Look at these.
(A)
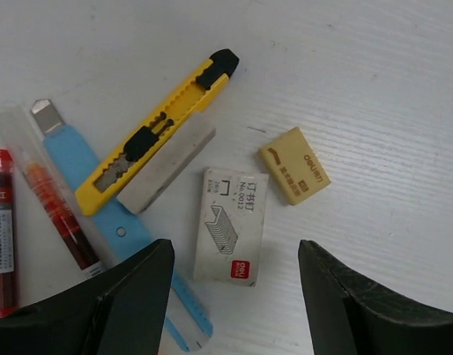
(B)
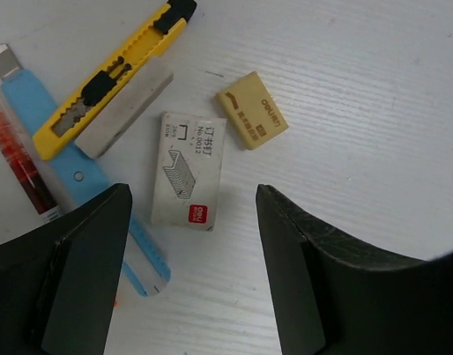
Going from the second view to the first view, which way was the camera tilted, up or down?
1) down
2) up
2
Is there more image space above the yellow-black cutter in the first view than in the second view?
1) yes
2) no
1
